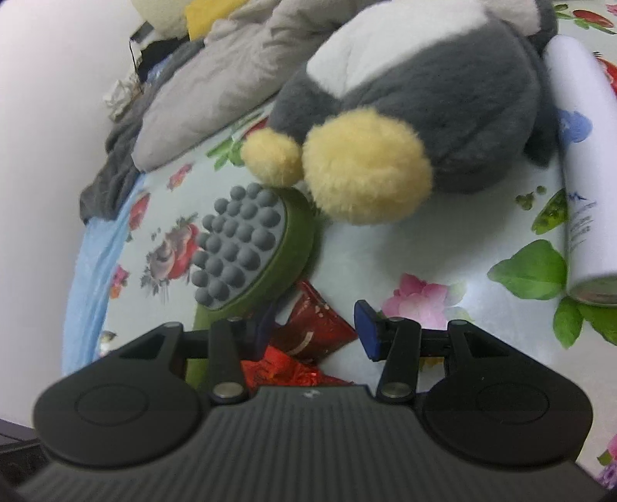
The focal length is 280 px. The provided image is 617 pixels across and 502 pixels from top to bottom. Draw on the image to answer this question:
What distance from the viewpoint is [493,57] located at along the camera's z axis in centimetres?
8.8

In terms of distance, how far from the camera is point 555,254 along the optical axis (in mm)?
125

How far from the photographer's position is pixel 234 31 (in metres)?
0.469

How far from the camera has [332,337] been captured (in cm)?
16.1

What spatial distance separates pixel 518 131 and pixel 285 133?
13.3 centimetres

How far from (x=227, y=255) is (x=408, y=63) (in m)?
0.160

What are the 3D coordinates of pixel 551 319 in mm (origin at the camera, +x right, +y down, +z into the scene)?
(133, 46, 114)

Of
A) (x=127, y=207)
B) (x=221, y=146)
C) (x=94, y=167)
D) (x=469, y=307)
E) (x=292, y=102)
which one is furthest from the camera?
(x=94, y=167)

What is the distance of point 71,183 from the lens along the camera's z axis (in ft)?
3.363

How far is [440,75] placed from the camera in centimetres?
9.1

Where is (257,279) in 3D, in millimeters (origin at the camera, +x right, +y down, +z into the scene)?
(-37, 28, 186)

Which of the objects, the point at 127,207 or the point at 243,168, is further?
the point at 127,207

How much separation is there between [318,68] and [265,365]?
0.590ft

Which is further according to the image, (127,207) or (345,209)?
(127,207)

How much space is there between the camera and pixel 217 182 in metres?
0.309

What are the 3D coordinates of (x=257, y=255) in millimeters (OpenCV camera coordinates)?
(-37, 12, 187)

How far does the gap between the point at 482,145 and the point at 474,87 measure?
0.024 m

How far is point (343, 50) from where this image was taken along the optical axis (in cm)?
14.2

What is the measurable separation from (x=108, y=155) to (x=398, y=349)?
89.3 centimetres

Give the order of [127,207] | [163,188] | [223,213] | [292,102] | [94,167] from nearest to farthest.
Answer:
[292,102] → [223,213] → [163,188] → [127,207] → [94,167]

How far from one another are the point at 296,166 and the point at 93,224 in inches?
28.85

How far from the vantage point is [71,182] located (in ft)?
3.357

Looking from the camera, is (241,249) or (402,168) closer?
(402,168)
